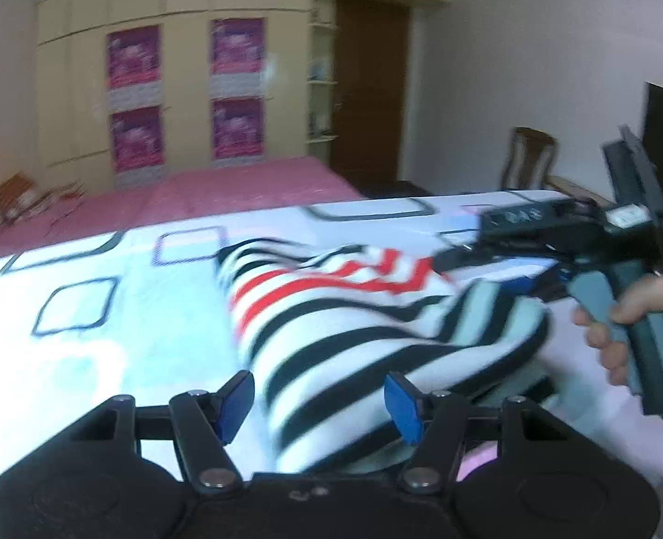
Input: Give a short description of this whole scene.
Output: A striped cloth is in front of a black gripper with blue tips, and a hand holds another black device at the right. Behind are a pink-covered bed, pale cupboards with four purple posters, a brown door and a chair by the wall.
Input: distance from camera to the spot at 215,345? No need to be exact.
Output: Roughly 0.29 metres.
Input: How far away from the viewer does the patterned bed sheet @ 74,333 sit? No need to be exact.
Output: It's roughly 0.28 metres from the lens.
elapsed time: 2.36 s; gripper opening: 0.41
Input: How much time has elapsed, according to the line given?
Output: 2.36 s
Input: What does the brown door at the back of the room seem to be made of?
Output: Wood
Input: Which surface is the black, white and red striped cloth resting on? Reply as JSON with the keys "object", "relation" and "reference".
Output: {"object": "striped cloth", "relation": "on", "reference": "light surface with rounded-square outlines"}
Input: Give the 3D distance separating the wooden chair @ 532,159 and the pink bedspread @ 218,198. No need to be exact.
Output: It comes to 2.04 metres.
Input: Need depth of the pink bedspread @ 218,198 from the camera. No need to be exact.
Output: Around 1.39 metres.
